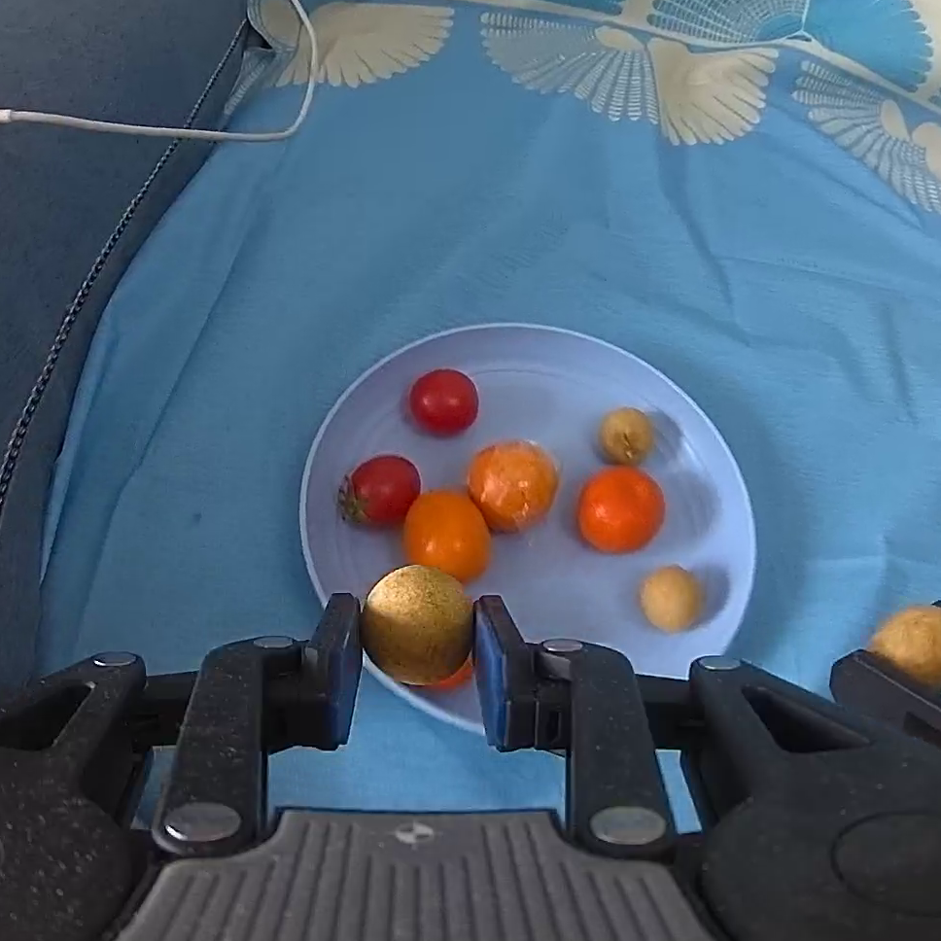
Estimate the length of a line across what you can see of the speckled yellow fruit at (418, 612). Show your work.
Real span ~ 2.3 cm
Endpoints: (415, 685), (420, 565)
Span in the image = sqrt((420 - 415)**2 + (685 - 565)**2) = 120 px
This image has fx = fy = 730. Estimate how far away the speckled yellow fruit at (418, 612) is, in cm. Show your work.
Depth = focal length * real span / span in the image = 730 * 2.3 / 120 = 14.0 cm
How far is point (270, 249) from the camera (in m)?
0.401
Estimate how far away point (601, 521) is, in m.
0.296
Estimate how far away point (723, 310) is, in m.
0.400
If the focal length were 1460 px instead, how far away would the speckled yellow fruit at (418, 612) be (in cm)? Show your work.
Depth = focal length * real span / span in the image = 1460 * 2.3 / 120 = 28.0 cm
